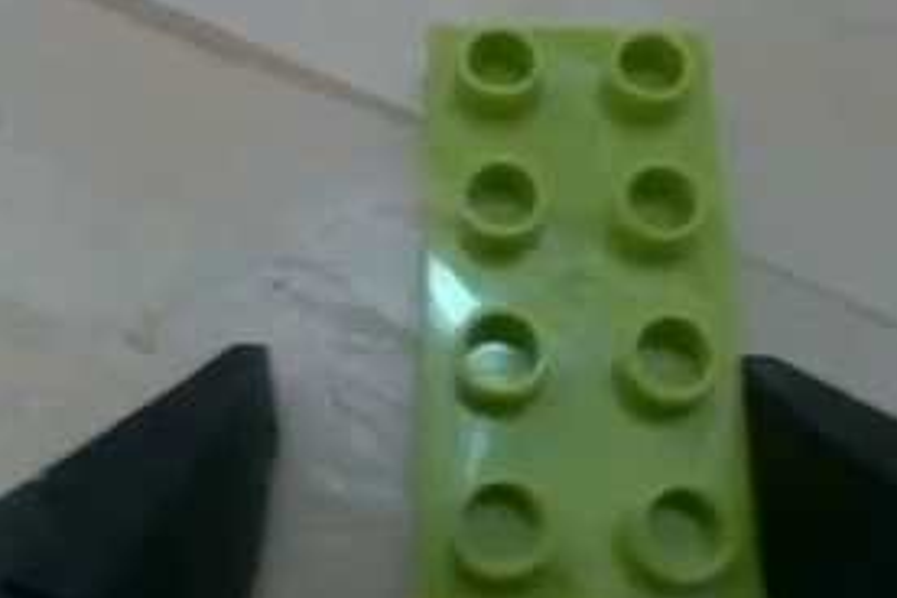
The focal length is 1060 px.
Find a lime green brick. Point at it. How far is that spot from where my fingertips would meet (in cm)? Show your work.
Where the fingertips would meet: at (508, 396), depth ≈ 10.9 cm
Lime green brick: at (586, 531), depth ≈ 9.0 cm
Ahead = object depth - fingertip depth = 9.0 - 10.9 = -1.9 cm
Right of the fingertips ≈ 0.5 cm
Down from the fingertips ≈ 0.8 cm
Straight-line distance = √(ahead² + right² + down²) = √((-1.9)² + 0.5² + 0.8²) = 2.1 cm
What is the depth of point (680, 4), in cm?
11.2
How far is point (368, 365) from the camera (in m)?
0.10
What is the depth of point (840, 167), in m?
0.10
